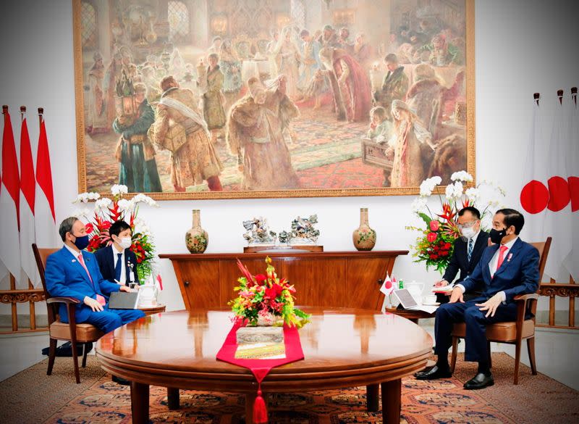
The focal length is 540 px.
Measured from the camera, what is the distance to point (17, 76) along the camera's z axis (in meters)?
7.67

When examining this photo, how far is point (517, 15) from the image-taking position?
7383mm

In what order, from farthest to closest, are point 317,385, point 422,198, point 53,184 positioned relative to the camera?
1. point 53,184
2. point 422,198
3. point 317,385

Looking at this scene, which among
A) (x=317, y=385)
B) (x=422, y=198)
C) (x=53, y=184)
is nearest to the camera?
(x=317, y=385)

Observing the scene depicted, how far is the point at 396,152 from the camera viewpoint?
7.41 metres

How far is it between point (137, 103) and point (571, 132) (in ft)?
19.3

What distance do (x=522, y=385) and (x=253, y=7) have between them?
5828 millimetres

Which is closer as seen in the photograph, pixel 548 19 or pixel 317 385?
pixel 317 385

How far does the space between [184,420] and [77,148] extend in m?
5.11

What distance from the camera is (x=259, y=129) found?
7543 mm

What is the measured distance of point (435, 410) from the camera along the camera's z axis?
379cm

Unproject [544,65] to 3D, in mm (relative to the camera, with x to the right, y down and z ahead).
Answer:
(3486, -1998, 7355)

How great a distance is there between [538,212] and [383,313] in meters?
3.75

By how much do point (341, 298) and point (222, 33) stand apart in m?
4.00

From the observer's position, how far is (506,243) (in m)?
4.83

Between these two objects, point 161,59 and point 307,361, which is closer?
point 307,361

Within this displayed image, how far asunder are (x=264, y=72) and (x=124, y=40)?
80.5 inches

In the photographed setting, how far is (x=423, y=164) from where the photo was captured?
739 cm

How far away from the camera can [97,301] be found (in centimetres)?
496

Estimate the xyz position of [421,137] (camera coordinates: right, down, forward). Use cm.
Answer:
(182, -103, 741)

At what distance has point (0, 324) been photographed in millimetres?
7527

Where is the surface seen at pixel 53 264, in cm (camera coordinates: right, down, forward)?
(-220, 49, 501)

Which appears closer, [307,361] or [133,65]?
[307,361]
